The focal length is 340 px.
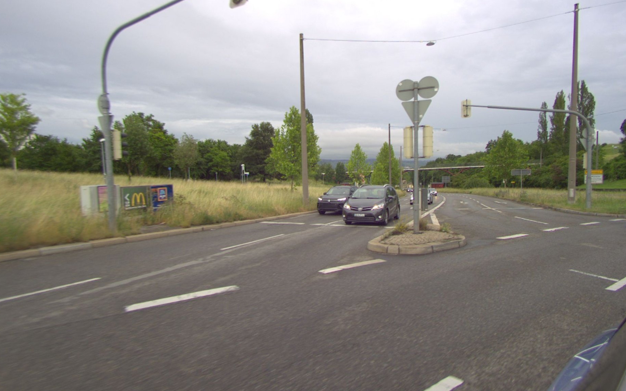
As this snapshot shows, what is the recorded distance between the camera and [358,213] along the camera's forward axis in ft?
43.5

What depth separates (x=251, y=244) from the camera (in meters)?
8.96

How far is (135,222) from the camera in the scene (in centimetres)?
1208

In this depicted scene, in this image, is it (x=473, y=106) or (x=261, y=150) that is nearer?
(x=473, y=106)

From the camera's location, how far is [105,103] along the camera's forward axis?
9883 millimetres

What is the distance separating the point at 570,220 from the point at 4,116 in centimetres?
3229

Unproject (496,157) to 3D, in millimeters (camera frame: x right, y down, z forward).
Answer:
(31608, -6324, 58224)

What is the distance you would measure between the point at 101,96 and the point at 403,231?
9.68 meters

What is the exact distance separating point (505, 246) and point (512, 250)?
2.28 feet

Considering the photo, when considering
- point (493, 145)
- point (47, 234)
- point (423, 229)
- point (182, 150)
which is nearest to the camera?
point (47, 234)

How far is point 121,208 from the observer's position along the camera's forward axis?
12438 mm

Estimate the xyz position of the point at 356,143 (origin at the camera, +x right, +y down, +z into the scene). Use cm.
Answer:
(625, -721, 4885)

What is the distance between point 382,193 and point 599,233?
7.55m

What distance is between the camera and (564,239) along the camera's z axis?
9275 mm

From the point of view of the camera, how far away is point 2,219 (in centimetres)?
756

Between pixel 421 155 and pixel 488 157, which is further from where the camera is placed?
pixel 488 157

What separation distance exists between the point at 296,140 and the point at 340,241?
21.5 m

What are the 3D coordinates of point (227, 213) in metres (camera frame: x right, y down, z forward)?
(-3.56, 0.72, 14.12)

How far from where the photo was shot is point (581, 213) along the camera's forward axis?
55.4 ft

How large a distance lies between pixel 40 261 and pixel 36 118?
2258cm

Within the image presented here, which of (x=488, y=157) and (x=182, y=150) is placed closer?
(x=182, y=150)

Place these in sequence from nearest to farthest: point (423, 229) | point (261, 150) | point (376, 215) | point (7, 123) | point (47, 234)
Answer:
point (47, 234) → point (423, 229) → point (376, 215) → point (7, 123) → point (261, 150)

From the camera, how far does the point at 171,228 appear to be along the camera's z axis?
1148 centimetres
